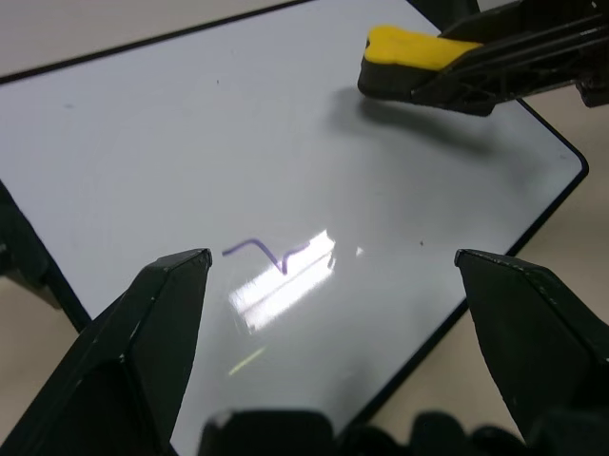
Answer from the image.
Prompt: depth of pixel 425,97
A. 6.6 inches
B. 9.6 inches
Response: A.

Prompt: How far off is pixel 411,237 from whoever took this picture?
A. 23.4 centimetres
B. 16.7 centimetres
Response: B.

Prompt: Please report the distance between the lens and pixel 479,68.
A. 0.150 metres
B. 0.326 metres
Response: A.

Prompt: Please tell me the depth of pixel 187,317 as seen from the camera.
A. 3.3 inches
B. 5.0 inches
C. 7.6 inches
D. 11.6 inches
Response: A.

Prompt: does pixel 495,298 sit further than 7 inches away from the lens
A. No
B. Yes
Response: A.

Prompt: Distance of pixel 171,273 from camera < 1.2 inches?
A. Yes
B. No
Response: B.

